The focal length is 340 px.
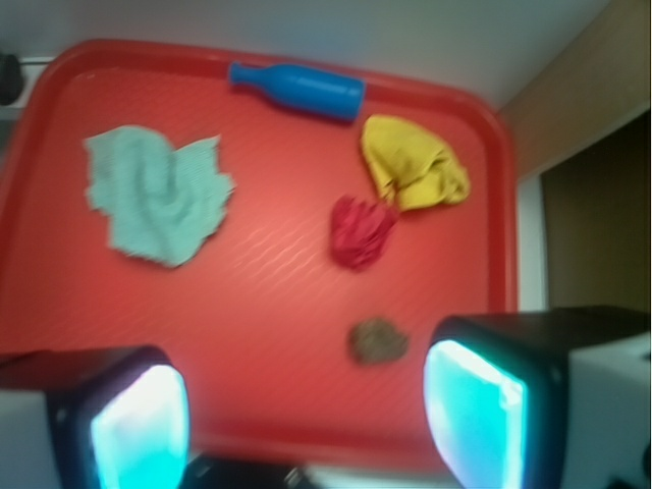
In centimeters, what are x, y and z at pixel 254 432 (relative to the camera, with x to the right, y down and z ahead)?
(-3.9, 13.0, 23.4)

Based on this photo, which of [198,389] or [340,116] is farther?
[340,116]

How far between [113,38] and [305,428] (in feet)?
1.20

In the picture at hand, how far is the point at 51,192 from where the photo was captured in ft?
0.86

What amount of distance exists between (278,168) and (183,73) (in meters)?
0.12

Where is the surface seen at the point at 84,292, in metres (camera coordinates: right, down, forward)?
(-0.172, 0.033, 0.248)

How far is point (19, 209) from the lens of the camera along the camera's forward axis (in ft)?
0.84

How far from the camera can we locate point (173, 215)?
0.839ft

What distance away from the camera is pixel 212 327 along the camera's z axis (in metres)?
0.25

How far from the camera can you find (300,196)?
0.28 meters

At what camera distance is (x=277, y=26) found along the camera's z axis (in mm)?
263

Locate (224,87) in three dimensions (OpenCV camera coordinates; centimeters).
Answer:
(-7.5, -14.4, 29.2)

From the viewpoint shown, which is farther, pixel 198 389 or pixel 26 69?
pixel 26 69

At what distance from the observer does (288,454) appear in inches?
8.89

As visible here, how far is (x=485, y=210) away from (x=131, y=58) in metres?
0.34

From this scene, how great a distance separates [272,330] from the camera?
0.25 meters

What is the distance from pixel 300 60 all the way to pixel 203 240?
0.18 metres

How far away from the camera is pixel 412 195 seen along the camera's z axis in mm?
256

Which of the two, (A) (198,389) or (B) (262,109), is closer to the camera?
(A) (198,389)

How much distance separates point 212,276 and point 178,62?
19.1 cm

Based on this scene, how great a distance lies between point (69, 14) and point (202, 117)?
147 millimetres
